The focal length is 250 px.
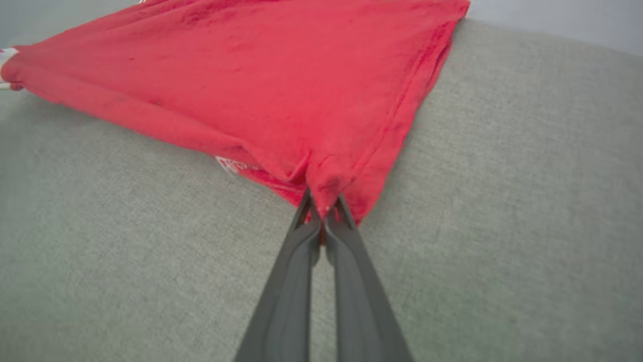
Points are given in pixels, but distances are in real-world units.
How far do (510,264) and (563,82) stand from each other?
0.162 metres

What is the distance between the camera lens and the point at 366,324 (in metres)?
0.054

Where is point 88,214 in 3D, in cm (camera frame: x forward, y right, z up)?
(17.6, -17.2, -2.7)

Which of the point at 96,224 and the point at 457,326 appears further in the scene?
the point at 96,224

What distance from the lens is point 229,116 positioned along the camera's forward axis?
0.624 feet

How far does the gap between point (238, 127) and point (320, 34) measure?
126 mm

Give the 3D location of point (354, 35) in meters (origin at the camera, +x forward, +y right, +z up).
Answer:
(0.224, 0.032, 0.131)

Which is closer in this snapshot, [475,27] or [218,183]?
[218,183]

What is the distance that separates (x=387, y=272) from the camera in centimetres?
13.1

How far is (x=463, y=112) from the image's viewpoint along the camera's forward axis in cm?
17.4

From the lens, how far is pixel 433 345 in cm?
11.5

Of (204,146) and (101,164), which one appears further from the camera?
(101,164)

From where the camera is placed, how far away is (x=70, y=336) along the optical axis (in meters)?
0.144

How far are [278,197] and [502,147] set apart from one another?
151 mm

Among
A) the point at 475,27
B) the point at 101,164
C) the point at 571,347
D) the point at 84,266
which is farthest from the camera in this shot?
the point at 475,27

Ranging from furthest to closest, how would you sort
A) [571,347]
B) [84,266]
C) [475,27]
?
[475,27]
[84,266]
[571,347]

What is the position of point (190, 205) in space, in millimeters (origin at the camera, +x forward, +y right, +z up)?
(165, -87, -19)

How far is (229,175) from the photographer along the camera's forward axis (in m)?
0.171

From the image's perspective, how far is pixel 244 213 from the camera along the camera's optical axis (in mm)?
157

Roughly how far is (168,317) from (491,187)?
0.676ft

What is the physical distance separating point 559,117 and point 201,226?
10.12 inches

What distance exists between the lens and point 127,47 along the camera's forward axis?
0.262m

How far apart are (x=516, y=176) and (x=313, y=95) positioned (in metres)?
0.148
